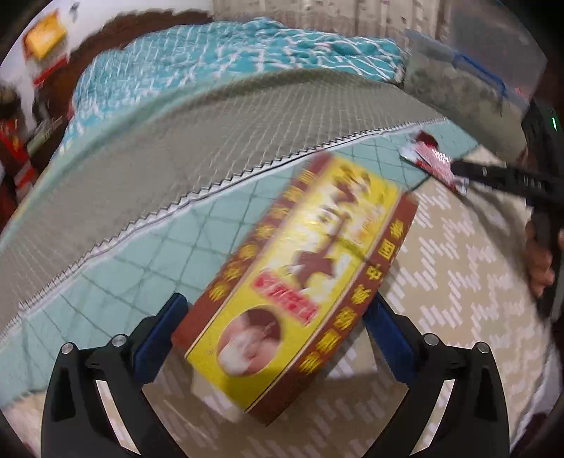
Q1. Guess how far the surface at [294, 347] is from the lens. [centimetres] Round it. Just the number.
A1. 8

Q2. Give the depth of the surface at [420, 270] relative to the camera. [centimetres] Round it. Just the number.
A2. 13

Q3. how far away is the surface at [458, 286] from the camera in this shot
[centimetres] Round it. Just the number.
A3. 12

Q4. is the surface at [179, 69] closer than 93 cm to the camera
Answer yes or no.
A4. yes

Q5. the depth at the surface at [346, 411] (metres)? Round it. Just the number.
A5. 0.08

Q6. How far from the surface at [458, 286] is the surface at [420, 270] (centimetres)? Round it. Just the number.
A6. 4

